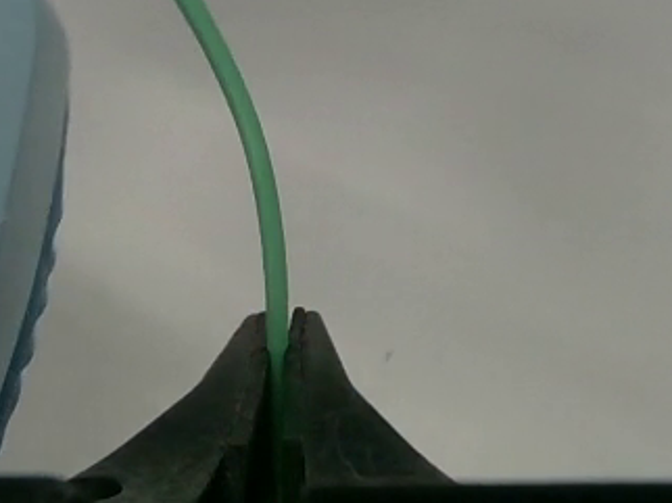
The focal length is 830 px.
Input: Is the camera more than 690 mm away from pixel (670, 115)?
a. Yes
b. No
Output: b. No
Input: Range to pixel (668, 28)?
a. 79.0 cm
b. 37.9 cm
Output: b. 37.9 cm
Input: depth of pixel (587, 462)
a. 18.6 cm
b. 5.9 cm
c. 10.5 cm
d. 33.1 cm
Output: d. 33.1 cm
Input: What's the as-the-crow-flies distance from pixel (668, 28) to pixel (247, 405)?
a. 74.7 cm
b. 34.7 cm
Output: b. 34.7 cm
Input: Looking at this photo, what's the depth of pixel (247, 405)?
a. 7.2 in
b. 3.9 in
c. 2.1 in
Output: b. 3.9 in
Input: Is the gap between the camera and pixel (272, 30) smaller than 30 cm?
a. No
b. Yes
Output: a. No
